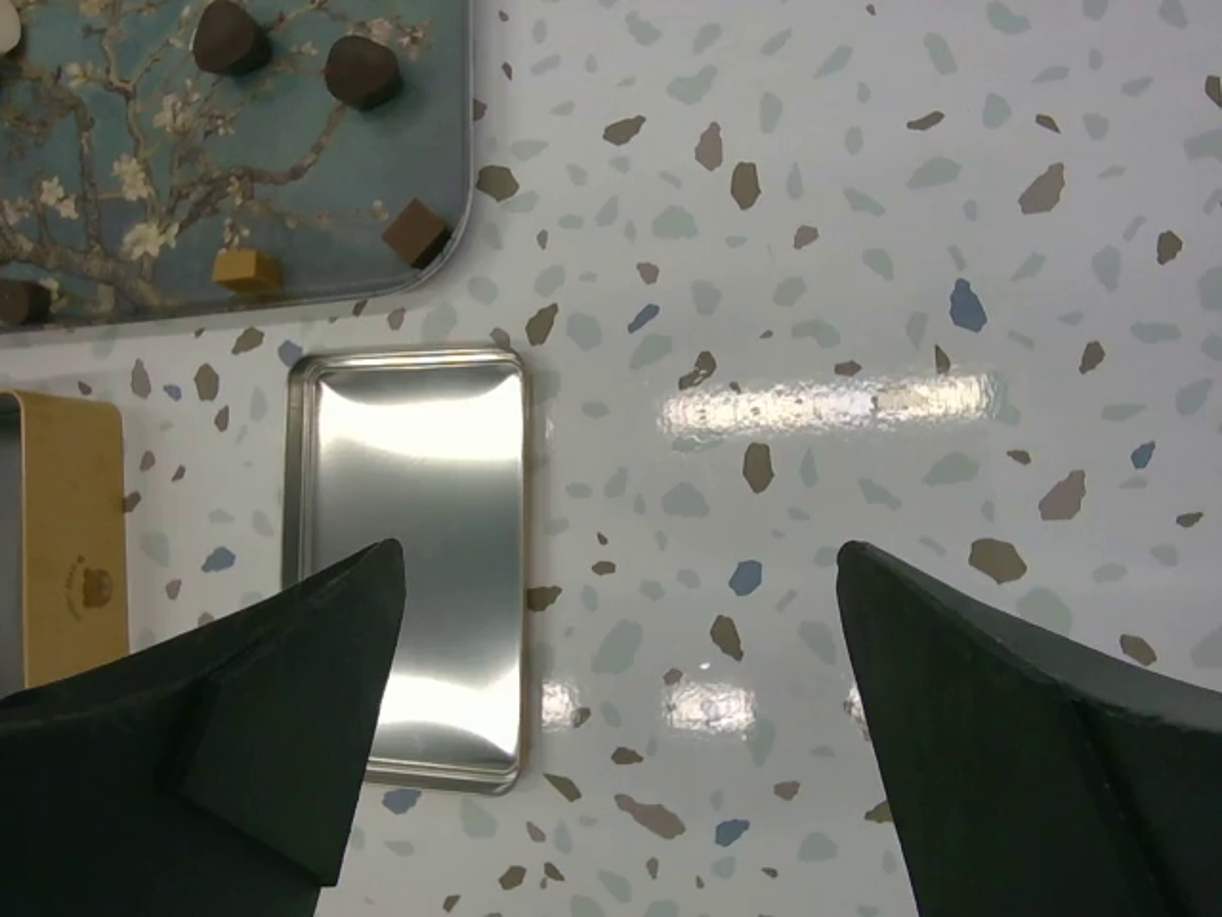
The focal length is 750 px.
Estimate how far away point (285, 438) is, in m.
0.360
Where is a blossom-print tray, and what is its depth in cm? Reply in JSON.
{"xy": [146, 163], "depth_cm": 37.8}
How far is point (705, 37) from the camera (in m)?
0.322
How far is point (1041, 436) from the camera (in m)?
0.287
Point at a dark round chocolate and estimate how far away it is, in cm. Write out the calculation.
Position in the image: (363, 67)
Opposite edges: (328, 59), (398, 89)
Apparent size = sqrt((398 - 328)^2 + (89 - 59)^2) = 76 px
Physical size: about 3.3 cm
Depth = focal length * physical size / apparent size = 750 * 3.3 / 76 = 32.6 cm
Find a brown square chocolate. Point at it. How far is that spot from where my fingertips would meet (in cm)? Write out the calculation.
Where the fingertips would meet: at (619, 560), depth: about 14.9 cm
Brown square chocolate: at (417, 234), depth: about 32.6 cm
Ahead = object depth - fingertip depth = 32.6 - 14.9 = 17.7 cm
Right of the fingertips: about -9.0 cm
Down from the fingertips: about -12.1 cm
Distance = sqrt(ahead^2 + right^2 + down^2) = sqrt(17.7^2 + (-9.0)^2 + (-12.1)^2) = 23.3 cm
